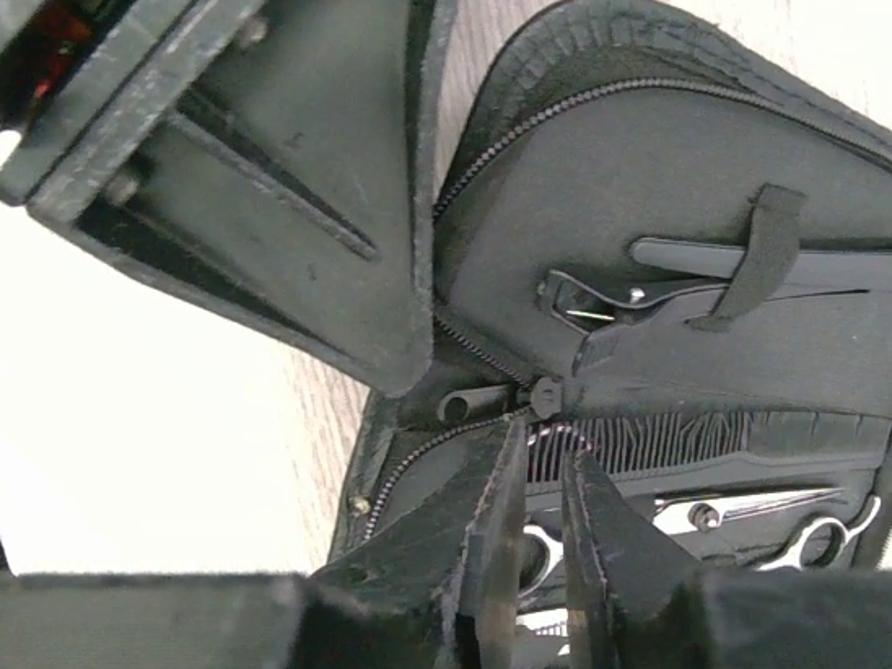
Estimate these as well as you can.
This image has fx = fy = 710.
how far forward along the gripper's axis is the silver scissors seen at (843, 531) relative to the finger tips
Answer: 0.043 m
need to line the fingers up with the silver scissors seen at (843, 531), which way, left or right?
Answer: Right
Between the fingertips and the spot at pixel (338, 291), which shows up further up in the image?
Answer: The spot at pixel (338, 291)
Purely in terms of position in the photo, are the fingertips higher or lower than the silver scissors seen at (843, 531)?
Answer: Higher
